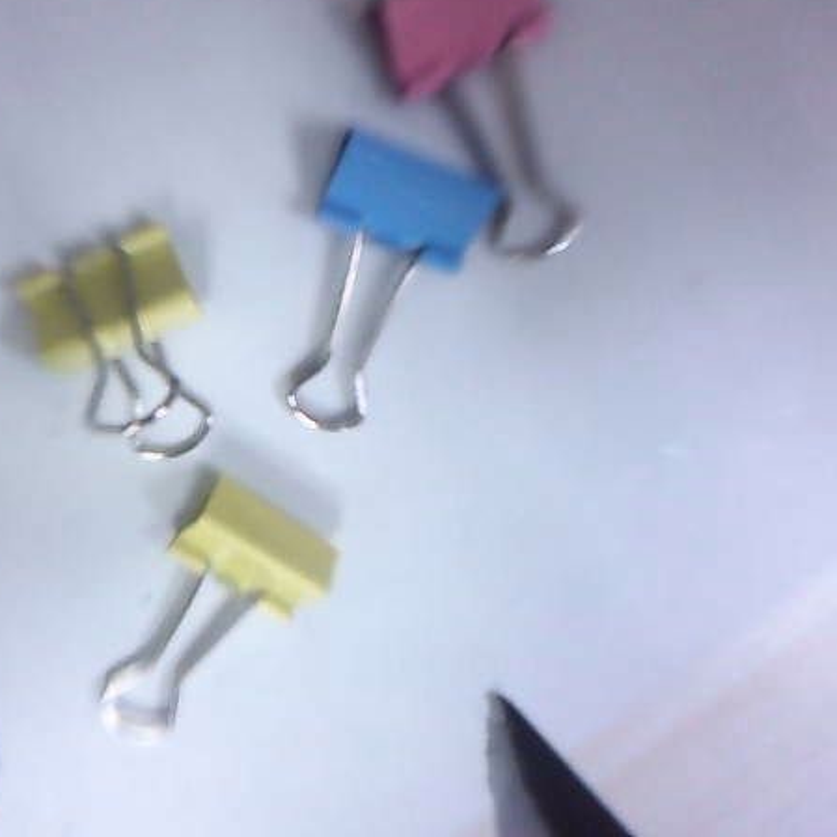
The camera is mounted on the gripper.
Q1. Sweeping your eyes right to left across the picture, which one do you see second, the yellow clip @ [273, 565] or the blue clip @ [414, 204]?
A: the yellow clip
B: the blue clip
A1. A: the yellow clip

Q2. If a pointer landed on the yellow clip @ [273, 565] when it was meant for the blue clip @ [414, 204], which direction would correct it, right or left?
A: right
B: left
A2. A: right

